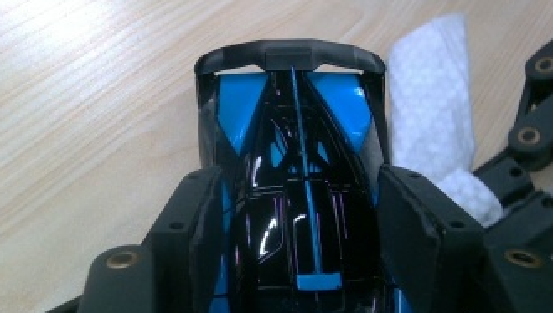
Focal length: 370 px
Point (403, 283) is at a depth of 7.7 cm.
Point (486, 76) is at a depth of 18.2 cm.
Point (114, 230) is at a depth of 12.9 cm.
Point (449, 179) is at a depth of 10.7 cm.
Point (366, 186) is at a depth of 10.7 cm.
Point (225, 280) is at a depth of 9.8 cm.
